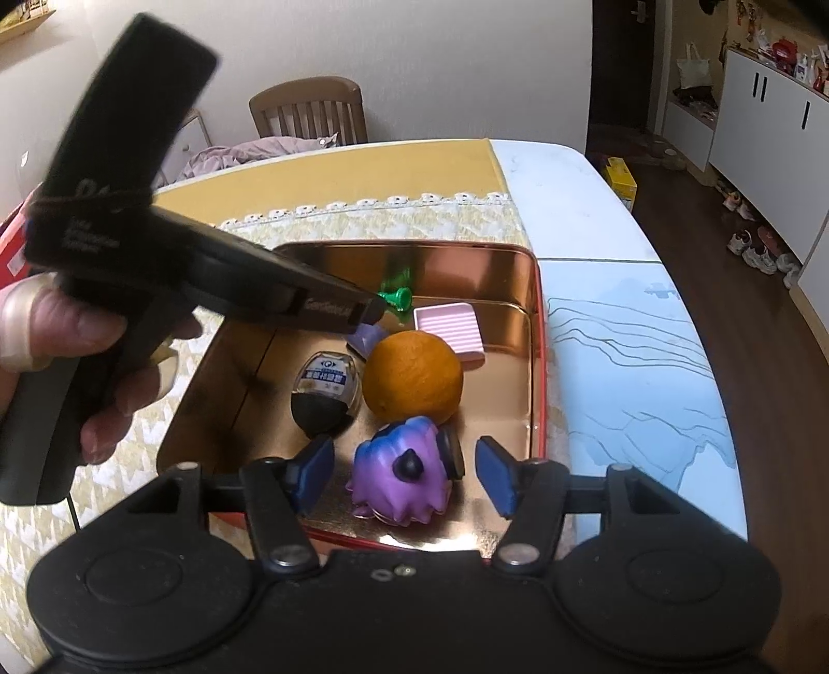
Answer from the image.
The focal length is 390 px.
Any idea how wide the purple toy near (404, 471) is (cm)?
4.2 cm.

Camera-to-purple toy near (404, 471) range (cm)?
14.5 cm.

